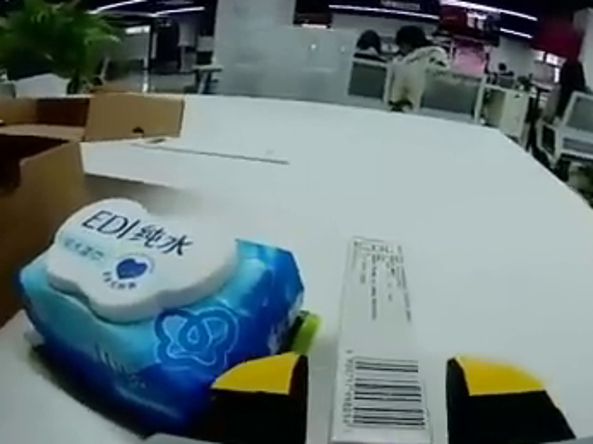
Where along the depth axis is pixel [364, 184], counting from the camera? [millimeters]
437 millimeters
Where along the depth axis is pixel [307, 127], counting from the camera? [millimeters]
716 millimeters
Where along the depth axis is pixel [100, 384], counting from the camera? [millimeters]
138 millimeters
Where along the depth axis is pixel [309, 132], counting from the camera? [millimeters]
669 millimeters
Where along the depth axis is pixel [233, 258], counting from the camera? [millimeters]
160 millimeters
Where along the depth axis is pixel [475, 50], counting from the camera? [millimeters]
2792 millimeters
